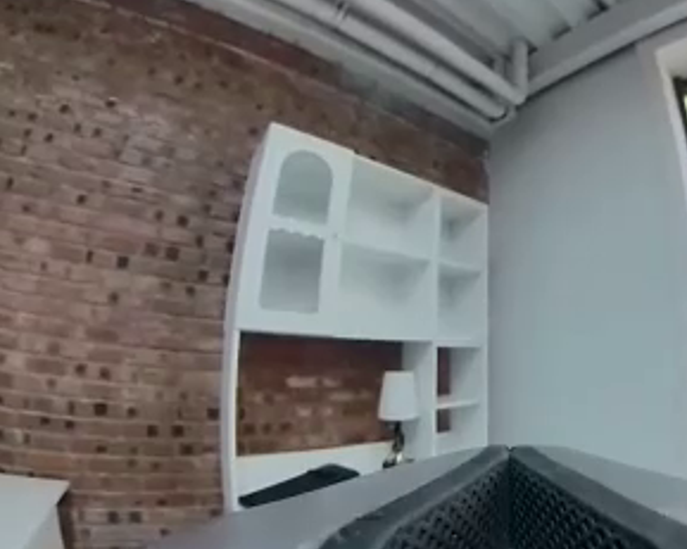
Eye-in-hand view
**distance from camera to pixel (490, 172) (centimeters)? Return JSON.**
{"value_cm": 199}

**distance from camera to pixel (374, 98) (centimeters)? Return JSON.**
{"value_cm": 177}

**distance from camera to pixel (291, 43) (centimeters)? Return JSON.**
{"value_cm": 162}

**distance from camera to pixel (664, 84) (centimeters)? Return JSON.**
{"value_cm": 103}

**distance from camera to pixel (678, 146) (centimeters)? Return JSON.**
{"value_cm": 97}

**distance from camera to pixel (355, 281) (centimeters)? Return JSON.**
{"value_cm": 153}

